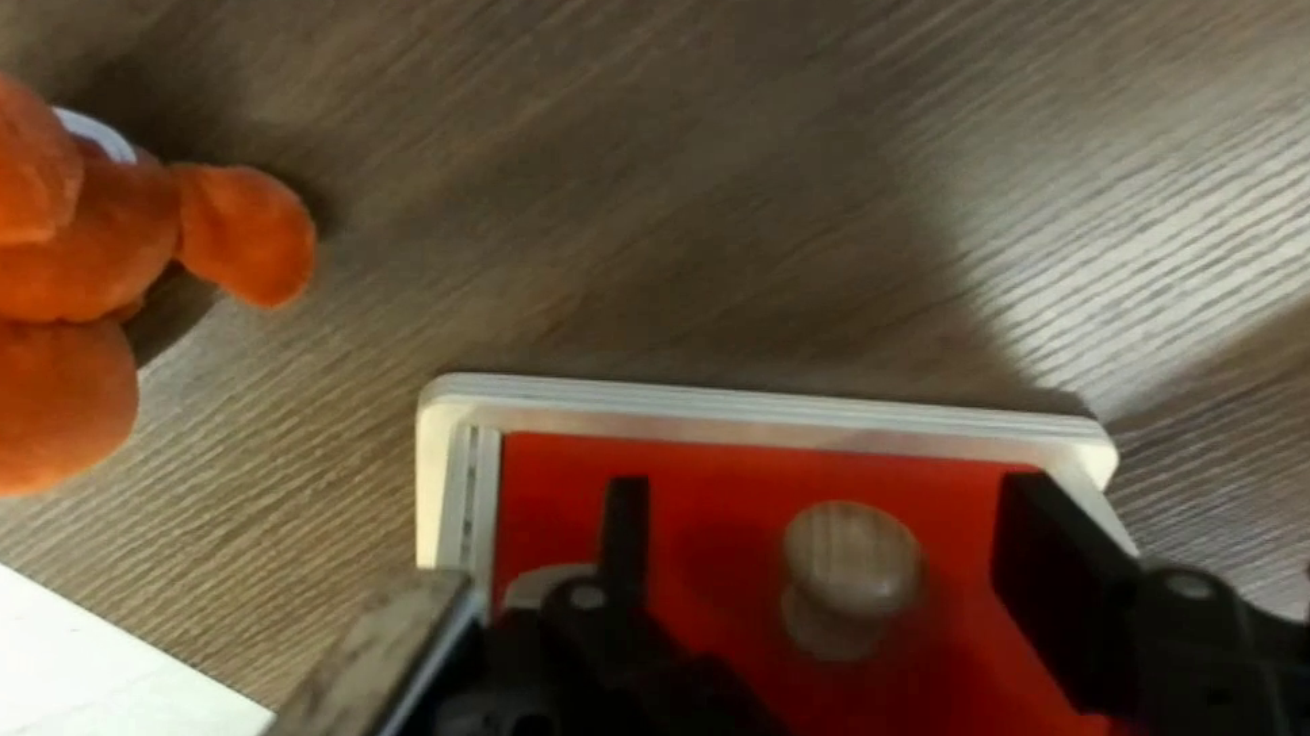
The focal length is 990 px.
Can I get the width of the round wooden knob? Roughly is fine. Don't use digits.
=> Twenty-two millimetres
